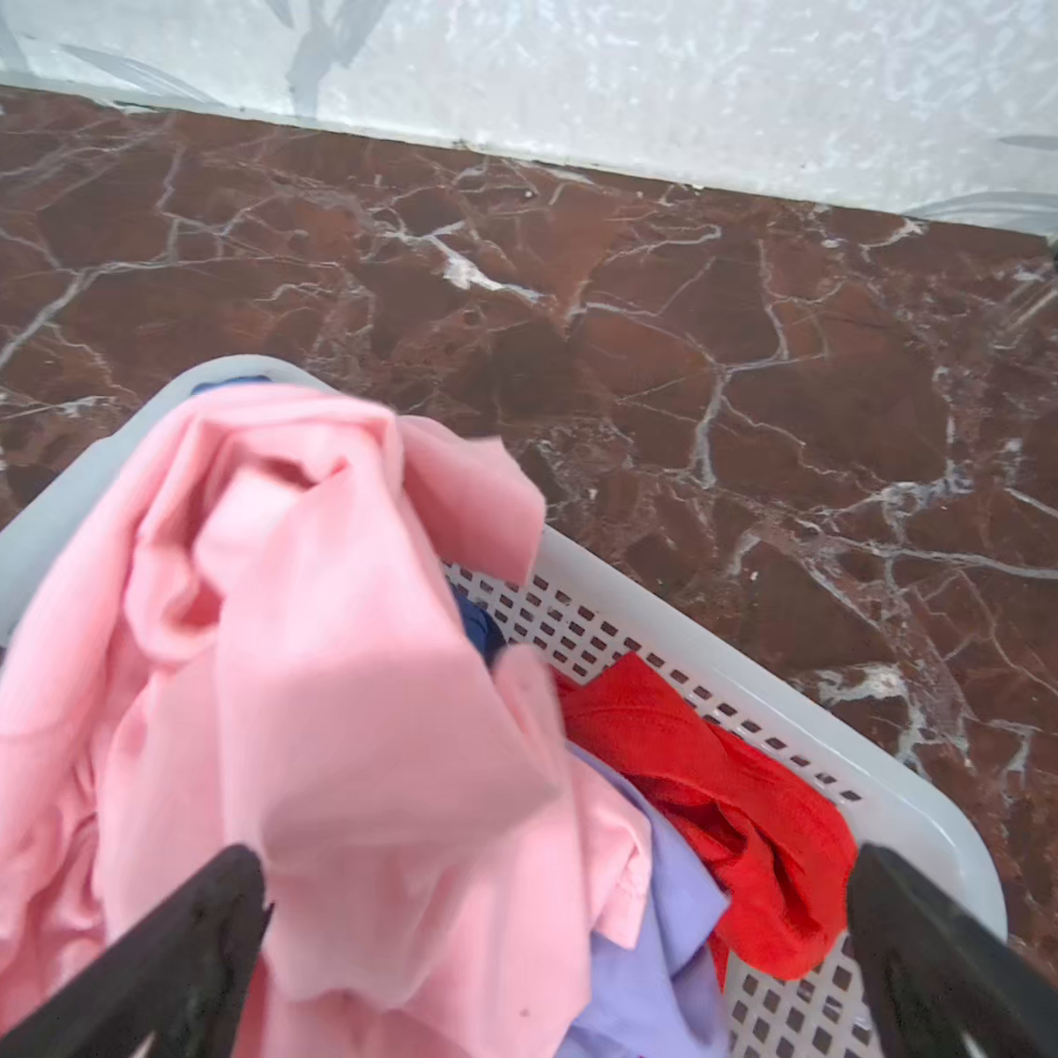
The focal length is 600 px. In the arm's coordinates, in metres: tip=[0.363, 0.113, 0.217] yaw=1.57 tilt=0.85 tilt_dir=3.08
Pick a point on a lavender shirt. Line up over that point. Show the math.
Lavender shirt: at (648, 972)
Where the gripper would land: (516, 819)
Gap right in the image ≈ 0.037 m
Gap up in the image ≈ -0.035 m
Image right, in the arm's axes = (cos(yaw), sin(yaw)) = (cos(1.57), sin(1.57)) = (0.001, 1.000)
Image up, in the arm's axes = (-sin(yaw), cos(yaw)) = (-1.000, 0.001)
Move = gap right × image right + gap up × image up = 0.037 × (0.001, 1.000) + (-0.035) × (-1.000, 0.001) = (0.035, 0.037) m
New position = tip + move = (0.363, 0.113) + (0.035, 0.037) = (0.398, 0.150) m
Distance to move = √(0.035² + 0.037²) = 0.051 m
Lined up before the move (within 0.02 m)? 0.051 ≥ 0.02, so no
